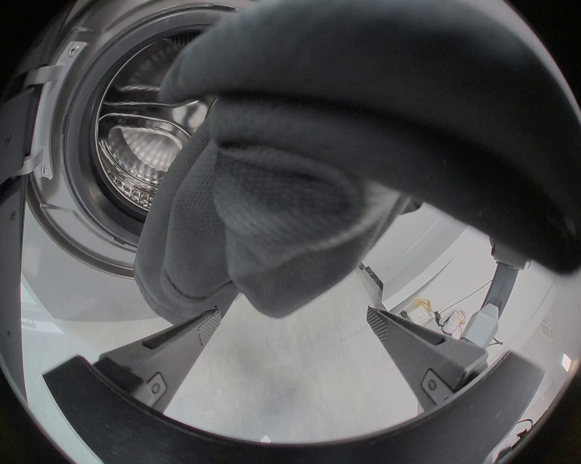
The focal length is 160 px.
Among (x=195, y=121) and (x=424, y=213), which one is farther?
(x=424, y=213)

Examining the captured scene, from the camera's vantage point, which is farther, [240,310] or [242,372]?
[240,310]

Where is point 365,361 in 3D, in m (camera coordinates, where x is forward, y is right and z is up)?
(0.754, 0.487, -0.831)

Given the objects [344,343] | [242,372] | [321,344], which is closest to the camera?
[242,372]

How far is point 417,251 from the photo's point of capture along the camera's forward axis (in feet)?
6.337

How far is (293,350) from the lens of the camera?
559 millimetres

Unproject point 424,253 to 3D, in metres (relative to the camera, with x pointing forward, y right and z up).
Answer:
(1.878, 2.011, -0.341)

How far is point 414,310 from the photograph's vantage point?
1710 millimetres

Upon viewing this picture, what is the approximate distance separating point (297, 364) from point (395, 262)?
226.1 cm

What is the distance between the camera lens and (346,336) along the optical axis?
2.788 feet

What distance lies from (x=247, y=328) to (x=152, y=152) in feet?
2.093

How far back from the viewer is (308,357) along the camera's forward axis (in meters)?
0.569

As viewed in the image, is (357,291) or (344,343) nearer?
(344,343)

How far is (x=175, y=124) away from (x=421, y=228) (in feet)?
8.985

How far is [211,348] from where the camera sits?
1.241ft

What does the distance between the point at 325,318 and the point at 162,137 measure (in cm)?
110.7

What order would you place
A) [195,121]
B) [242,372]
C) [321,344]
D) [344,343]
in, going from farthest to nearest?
[344,343] → [321,344] → [242,372] → [195,121]

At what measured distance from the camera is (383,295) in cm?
167.5

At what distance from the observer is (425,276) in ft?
4.063

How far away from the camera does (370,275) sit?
2.351 metres

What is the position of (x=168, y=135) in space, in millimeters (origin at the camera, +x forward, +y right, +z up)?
(301, -312, 247)

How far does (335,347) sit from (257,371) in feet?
1.654

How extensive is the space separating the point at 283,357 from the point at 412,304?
2231 millimetres
